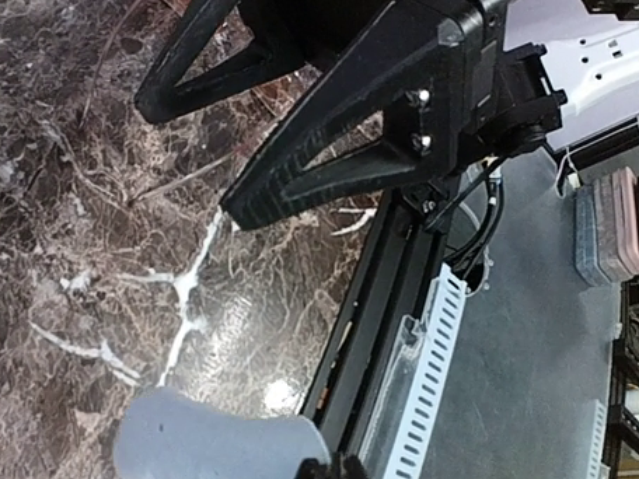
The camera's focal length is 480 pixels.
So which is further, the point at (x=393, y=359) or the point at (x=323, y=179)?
point at (x=393, y=359)
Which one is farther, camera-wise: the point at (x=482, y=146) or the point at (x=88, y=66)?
point at (x=482, y=146)
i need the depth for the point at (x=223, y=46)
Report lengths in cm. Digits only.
36.3
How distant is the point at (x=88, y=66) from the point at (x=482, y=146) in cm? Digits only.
35.5
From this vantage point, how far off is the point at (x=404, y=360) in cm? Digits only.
38.0
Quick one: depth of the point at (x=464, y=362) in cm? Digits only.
42.5
